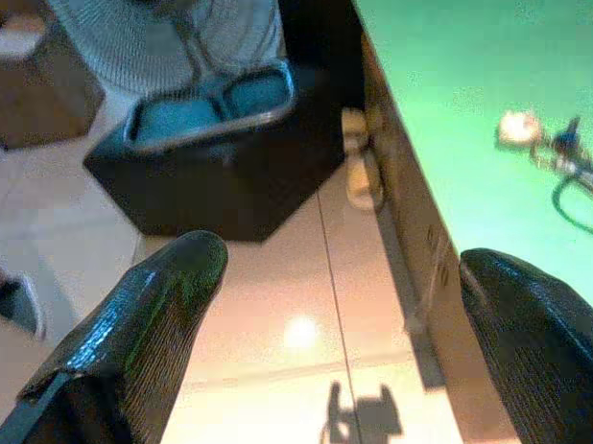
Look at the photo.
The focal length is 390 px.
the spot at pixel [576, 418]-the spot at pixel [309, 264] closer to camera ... The spot at pixel [576, 418].
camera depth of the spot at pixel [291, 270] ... 893 mm.
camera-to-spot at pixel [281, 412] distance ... 735 mm.
